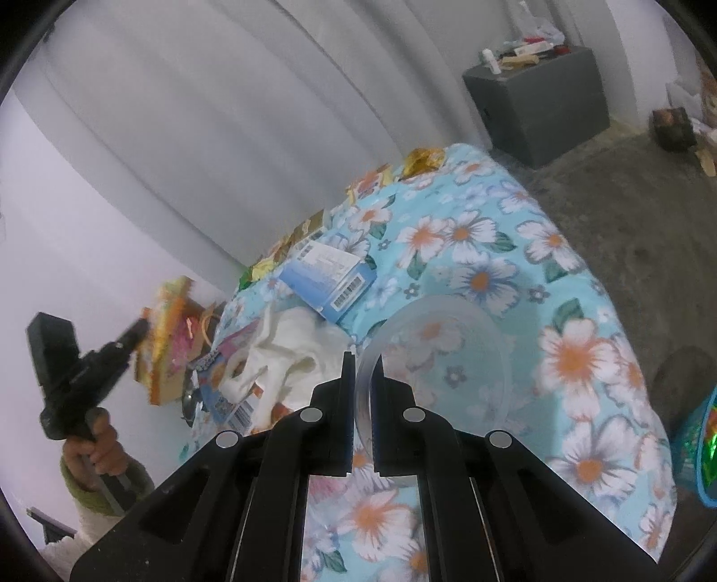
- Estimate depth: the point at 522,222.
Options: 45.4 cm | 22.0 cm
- 22.0 cm
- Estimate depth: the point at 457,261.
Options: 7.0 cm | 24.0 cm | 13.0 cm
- 24.0 cm
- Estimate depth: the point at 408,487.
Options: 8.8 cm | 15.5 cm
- 15.5 cm
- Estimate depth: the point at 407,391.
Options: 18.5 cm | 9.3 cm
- 9.3 cm
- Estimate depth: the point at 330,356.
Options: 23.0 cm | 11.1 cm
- 23.0 cm
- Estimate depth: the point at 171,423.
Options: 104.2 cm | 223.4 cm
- 104.2 cm
